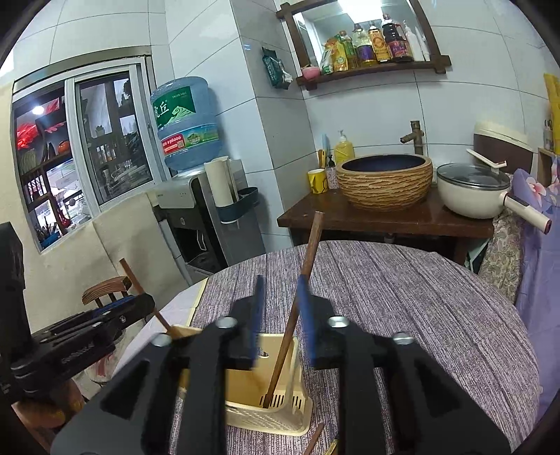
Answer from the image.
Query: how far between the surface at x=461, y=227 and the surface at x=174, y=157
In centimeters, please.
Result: 103.4
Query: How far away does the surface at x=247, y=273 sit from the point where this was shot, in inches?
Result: 20.9
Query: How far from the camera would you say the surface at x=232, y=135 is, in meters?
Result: 0.850
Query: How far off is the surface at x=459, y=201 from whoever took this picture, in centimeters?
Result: 45.7
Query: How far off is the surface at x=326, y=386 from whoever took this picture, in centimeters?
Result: 23.1
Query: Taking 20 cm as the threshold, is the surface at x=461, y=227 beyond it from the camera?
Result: Yep
